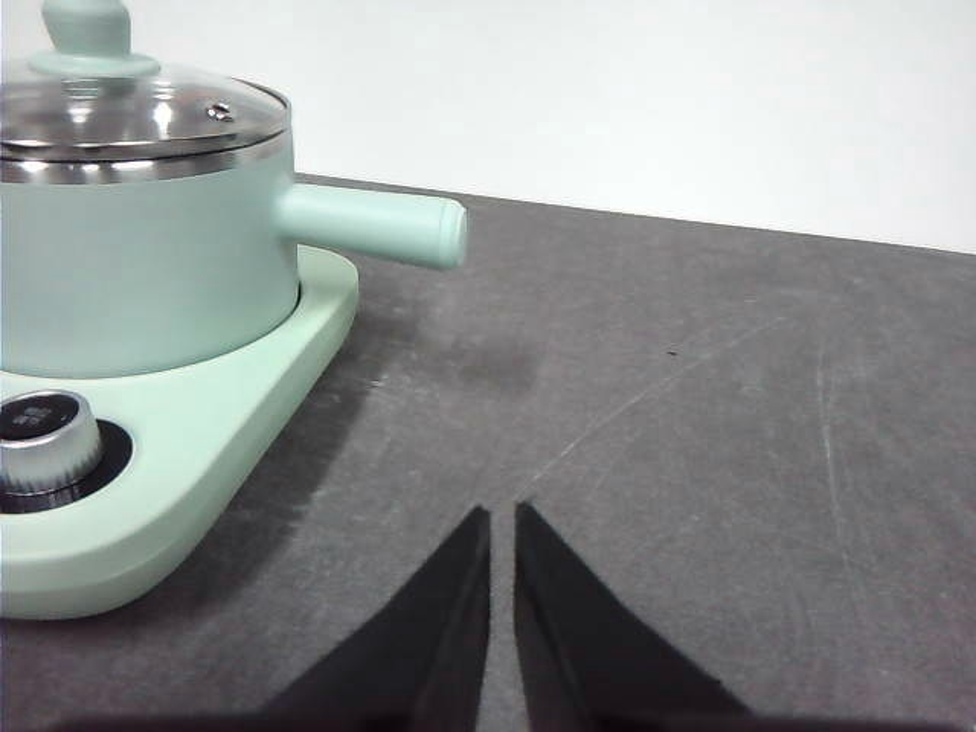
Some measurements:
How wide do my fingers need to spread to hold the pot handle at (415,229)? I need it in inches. 1.1 in
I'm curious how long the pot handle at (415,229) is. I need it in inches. 3.3 in
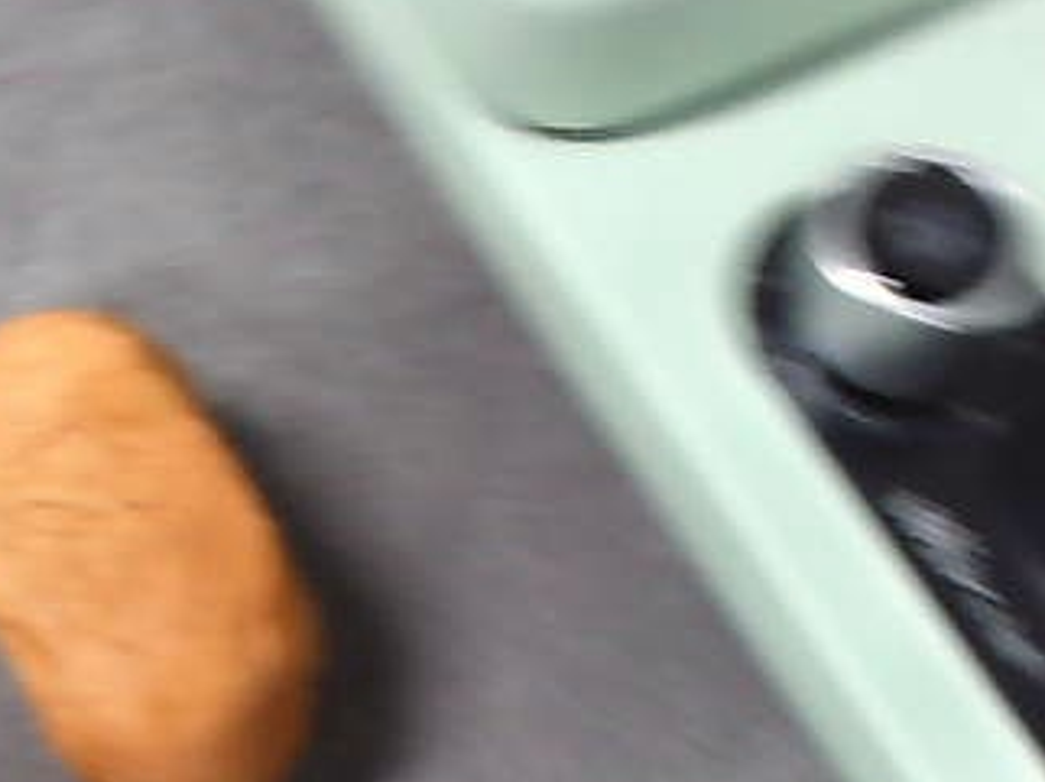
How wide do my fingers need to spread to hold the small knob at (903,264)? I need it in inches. 1.4 in
